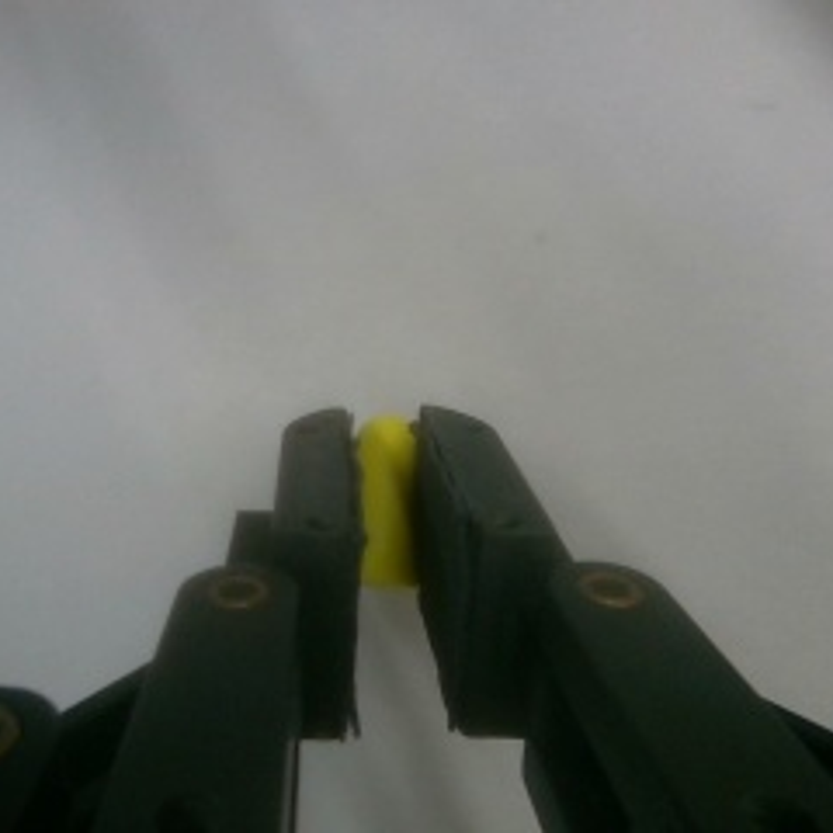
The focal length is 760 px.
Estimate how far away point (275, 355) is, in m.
0.14
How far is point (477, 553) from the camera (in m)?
0.07
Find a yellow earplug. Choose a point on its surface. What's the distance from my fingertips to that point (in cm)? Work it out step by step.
Where the fingertips would meet: at (374, 460), depth ≈ 11.2 cm
Yellow earplug: at (383, 439), depth ≈ 9.2 cm
Forward = object depth − fingertip depth = 9.2 − 11.2 = -2.0 cm
Right of the fingertips ≈ 0.0 cm
Down from the fingertips ≈ -0.4 cm
Straight-line distance = √(forward² + right² + down²) = √((-2.0)² + 0.0² + (-0.4)²) = 2.0 cm
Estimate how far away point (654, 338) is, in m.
0.14
